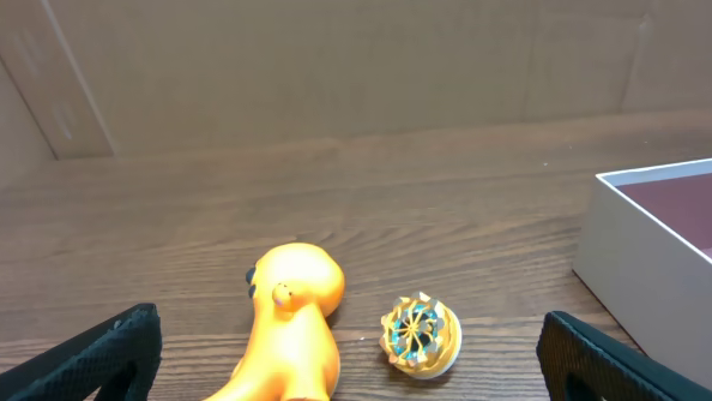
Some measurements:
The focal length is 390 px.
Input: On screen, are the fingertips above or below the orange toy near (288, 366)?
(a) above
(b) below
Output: (a) above
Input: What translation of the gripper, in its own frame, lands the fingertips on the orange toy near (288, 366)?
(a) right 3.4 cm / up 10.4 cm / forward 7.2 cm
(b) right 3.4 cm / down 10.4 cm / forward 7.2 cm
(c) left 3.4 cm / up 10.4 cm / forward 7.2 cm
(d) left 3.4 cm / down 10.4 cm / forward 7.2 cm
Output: (d) left 3.4 cm / down 10.4 cm / forward 7.2 cm
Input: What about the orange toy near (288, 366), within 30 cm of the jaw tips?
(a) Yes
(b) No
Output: (a) Yes
